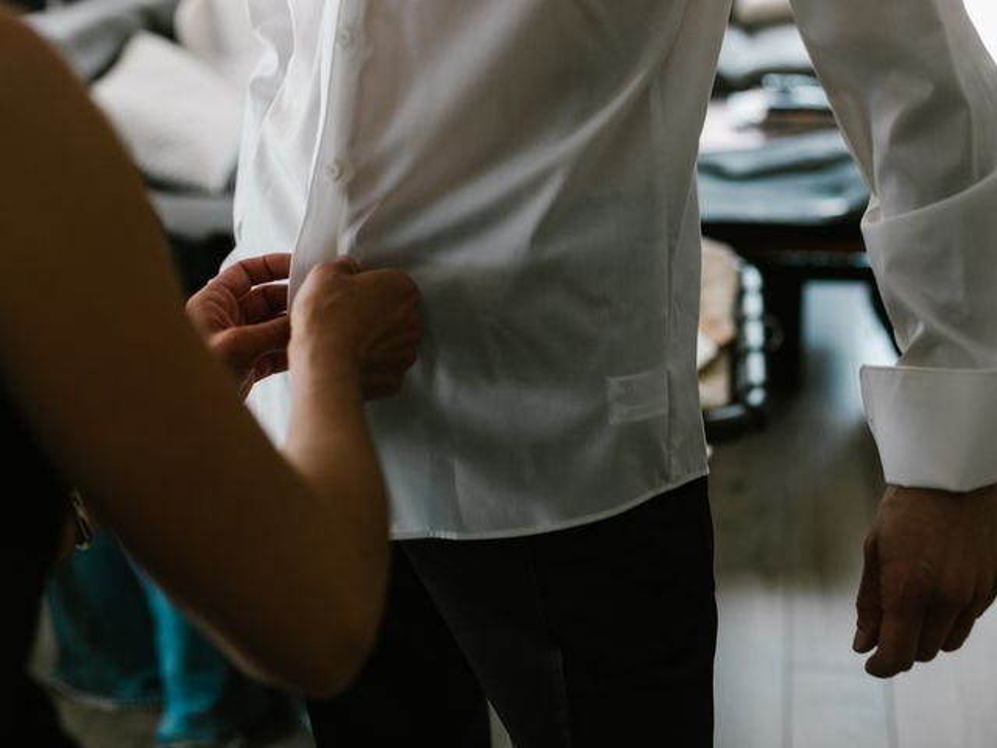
If you measured straight from the white pillow at pixel (173, 114) to the white label on shirt at pixel (637, 396) with a ruler, what would you get? A rough figure will do. Answer in a sentence. Measured point to point, the white pillow at pixel (173, 114) and the white label on shirt at pixel (637, 396) are 2.6m apart.
Order the white pillow at pixel (173, 114) and the white label on shirt by distance to the camera: which is closest? Answer in a sentence. Of the two, the white pillow at pixel (173, 114) and the white label on shirt, the one nearest the camera is the white label on shirt.
